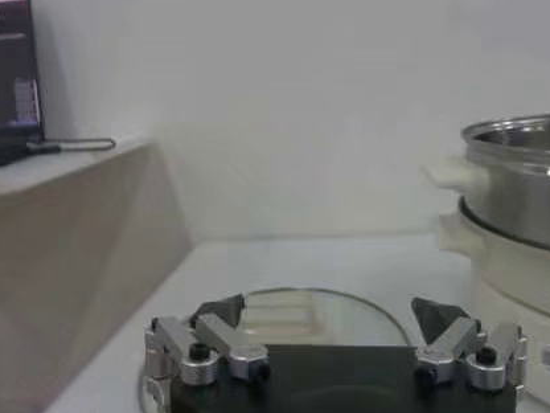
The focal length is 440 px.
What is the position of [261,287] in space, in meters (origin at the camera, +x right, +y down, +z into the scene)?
(-0.018, 0.116, 0.628)

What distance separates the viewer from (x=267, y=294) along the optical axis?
1.966 feet

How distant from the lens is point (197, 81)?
76.6 centimetres

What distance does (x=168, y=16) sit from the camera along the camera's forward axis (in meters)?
0.747

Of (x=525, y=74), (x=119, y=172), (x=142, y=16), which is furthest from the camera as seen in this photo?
(x=119, y=172)

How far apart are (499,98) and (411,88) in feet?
0.468

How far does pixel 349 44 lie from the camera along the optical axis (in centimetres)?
69.9

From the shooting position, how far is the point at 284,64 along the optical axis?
729 mm

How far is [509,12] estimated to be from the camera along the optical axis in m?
0.637

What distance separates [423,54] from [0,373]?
1.111 meters

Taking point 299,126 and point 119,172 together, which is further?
point 119,172

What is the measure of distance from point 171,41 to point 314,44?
0.808 feet

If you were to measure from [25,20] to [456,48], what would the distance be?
2.371 feet

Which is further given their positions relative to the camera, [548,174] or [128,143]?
[128,143]

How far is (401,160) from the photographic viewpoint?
732mm

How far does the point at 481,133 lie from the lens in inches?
17.59

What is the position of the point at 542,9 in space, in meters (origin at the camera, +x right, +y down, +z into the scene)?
(0.413, -0.302, 0.625)

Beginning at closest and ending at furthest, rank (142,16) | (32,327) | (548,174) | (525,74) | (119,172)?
1. (548,174)
2. (525,74)
3. (142,16)
4. (119,172)
5. (32,327)

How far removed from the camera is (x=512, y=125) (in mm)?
469

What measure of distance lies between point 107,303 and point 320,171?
520 mm

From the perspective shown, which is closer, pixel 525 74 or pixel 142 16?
pixel 525 74

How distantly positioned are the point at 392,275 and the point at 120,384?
1.208 feet

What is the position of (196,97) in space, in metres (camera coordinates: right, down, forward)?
(-0.136, -0.191, 0.774)
